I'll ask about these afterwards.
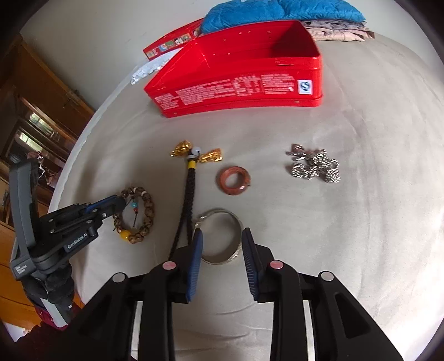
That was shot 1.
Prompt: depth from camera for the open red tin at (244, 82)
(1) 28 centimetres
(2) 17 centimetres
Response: (2) 17 centimetres

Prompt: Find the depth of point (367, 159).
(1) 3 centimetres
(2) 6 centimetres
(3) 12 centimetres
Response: (3) 12 centimetres

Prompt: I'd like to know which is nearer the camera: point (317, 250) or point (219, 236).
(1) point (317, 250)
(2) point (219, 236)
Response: (1) point (317, 250)

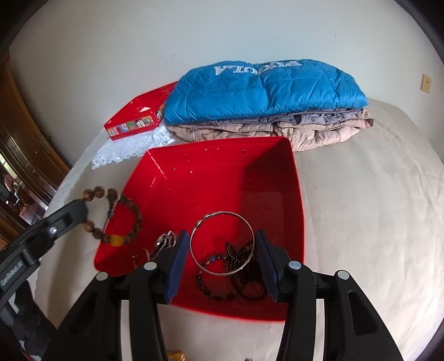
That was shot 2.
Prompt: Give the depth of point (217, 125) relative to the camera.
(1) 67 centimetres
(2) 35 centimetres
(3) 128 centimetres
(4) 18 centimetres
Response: (2) 35 centimetres

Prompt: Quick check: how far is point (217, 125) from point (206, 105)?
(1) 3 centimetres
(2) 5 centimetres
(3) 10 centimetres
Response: (2) 5 centimetres

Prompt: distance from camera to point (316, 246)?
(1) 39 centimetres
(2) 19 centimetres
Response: (2) 19 centimetres

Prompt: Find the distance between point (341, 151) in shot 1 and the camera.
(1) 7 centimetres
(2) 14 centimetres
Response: (2) 14 centimetres

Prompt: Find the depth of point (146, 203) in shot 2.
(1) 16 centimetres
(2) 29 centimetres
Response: (2) 29 centimetres

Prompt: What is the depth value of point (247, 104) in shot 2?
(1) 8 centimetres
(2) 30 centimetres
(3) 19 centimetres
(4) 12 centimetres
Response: (2) 30 centimetres

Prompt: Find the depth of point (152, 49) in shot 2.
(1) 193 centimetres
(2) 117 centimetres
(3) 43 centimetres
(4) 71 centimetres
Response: (3) 43 centimetres

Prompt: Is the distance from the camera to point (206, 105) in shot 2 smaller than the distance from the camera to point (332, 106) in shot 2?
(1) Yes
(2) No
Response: (2) No

